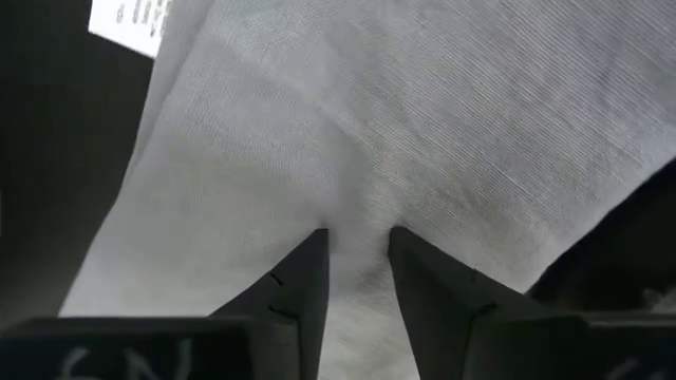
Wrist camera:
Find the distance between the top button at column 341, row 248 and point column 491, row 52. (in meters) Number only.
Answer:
No top button in view.
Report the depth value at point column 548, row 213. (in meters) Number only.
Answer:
0.096
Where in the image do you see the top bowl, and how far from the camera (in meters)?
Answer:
No top bowl visible.
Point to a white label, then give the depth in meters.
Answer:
column 128, row 24, 0.086 m
